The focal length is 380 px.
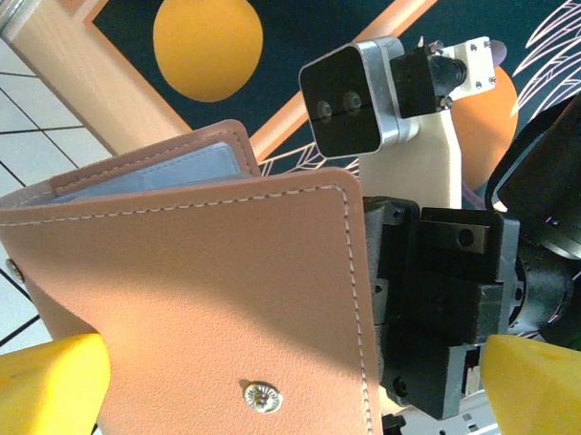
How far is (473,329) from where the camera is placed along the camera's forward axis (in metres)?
0.114

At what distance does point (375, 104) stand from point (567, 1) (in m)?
0.594

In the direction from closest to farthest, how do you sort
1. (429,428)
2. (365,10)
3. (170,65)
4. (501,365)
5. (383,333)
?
(501,365) → (383,333) → (429,428) → (365,10) → (170,65)

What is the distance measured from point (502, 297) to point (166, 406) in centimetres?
10.4

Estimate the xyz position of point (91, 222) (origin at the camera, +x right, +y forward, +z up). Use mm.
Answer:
(-42, 79, -1)

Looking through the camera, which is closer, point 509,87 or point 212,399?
point 212,399

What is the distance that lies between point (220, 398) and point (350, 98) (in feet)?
0.380

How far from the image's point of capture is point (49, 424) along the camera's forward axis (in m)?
0.073

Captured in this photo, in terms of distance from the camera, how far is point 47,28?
60.8 cm

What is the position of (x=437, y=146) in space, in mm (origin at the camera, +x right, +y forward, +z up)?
(57, 148, 28)

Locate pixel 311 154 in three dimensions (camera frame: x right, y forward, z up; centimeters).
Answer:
(3.4, 63.2, 10.6)

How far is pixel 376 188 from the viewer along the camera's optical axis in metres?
0.171

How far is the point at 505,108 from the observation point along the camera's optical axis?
1.899 ft

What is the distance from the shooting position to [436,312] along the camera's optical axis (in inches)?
4.90

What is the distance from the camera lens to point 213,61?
605 millimetres

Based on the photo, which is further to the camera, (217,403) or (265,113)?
(265,113)

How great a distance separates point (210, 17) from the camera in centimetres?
58.8

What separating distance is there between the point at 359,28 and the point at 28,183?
0.498 metres

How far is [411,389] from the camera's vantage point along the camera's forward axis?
125mm

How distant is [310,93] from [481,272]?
10.1 cm

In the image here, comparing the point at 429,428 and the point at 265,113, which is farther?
the point at 265,113

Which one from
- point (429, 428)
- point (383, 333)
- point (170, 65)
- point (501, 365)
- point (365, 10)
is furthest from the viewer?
point (170, 65)

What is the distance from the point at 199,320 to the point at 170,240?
0.019 m
